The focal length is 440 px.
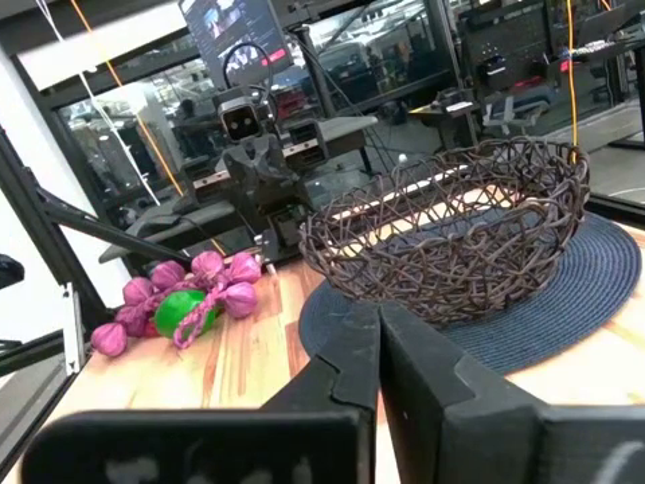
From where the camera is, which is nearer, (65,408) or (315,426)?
(315,426)

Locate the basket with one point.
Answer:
(453, 230)

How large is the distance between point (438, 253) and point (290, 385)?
327 mm

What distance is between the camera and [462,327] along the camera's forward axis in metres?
0.41

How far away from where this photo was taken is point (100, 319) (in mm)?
748

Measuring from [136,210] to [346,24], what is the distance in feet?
7.56

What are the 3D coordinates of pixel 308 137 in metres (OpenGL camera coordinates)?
(-0.019, 0.145, -0.605)

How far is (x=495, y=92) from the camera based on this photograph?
2279 millimetres

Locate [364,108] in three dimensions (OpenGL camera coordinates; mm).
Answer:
(369, 1151, -3722)

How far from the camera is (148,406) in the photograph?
488 mm

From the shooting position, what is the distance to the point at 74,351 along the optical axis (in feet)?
2.19

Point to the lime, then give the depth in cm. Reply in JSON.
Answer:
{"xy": [182, 312], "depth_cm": 58.8}

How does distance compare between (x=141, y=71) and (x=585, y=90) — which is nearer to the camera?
(x=141, y=71)

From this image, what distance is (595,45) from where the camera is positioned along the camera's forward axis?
245.9 centimetres

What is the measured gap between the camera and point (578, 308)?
0.37 m

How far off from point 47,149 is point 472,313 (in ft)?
12.06

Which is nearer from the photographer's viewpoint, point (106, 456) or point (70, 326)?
point (106, 456)

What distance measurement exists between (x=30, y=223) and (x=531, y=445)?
0.81 meters

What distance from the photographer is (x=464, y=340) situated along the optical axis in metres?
0.39
